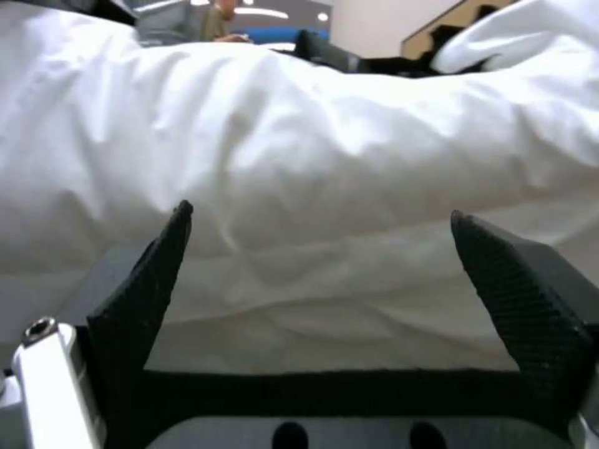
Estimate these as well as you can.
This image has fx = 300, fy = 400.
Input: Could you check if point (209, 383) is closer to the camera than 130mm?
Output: No.
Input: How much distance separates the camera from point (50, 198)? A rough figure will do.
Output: Somewhere near 202mm.
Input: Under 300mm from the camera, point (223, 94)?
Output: Yes.
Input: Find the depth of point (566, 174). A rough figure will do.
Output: I'd say 207mm.
